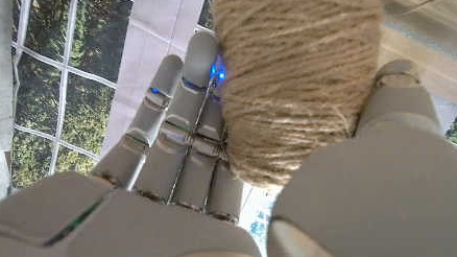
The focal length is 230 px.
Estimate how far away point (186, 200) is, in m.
0.100
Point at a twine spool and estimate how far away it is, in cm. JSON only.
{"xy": [296, 5], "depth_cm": 7.8}
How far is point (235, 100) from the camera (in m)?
0.095
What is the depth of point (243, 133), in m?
0.097
